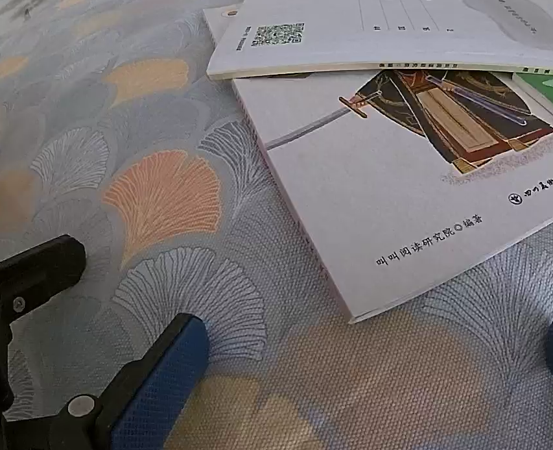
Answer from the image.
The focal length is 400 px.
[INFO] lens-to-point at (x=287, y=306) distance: 5 inches
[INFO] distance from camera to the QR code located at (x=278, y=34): 7 inches
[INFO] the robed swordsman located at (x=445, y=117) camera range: 6 inches
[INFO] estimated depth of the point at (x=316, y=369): 4 inches
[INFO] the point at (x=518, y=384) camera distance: 3 inches
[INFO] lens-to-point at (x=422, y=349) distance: 4 inches
